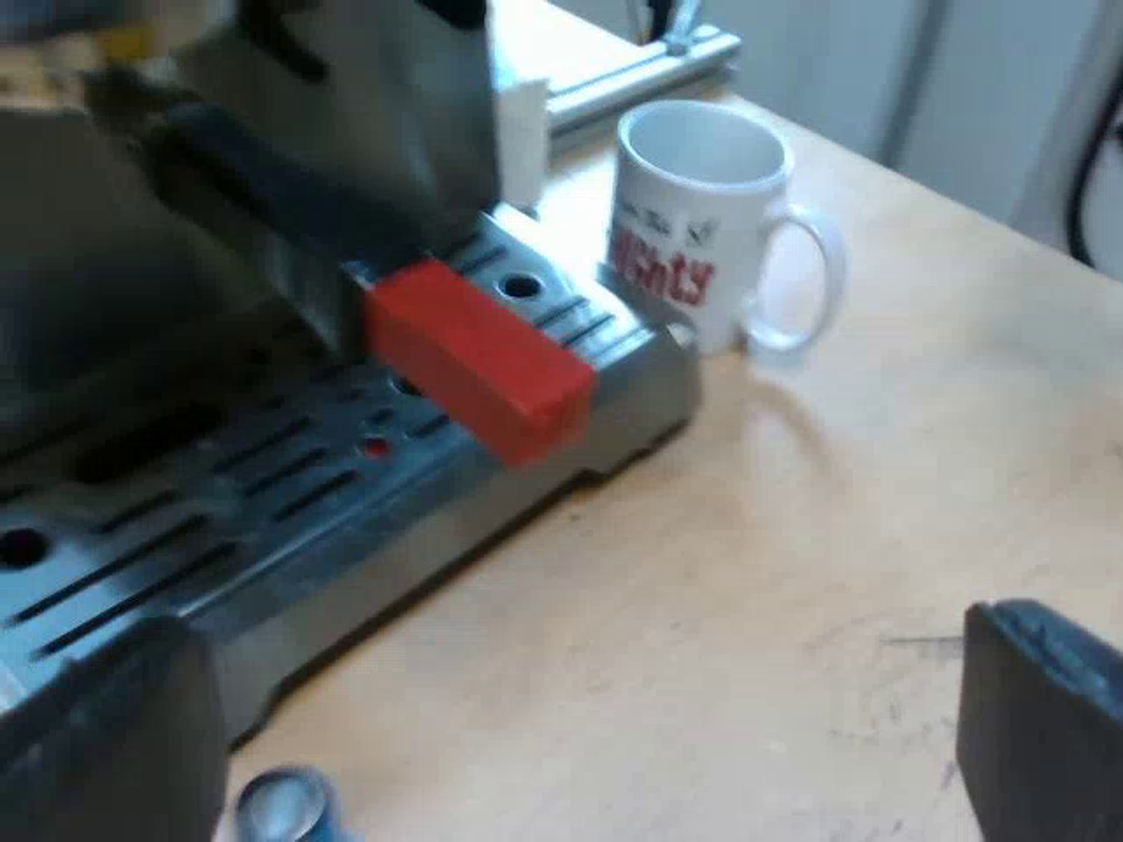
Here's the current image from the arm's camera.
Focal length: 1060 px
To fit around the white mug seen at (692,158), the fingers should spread 10.4 centimeters.
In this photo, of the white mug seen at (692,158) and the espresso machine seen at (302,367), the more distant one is the white mug.
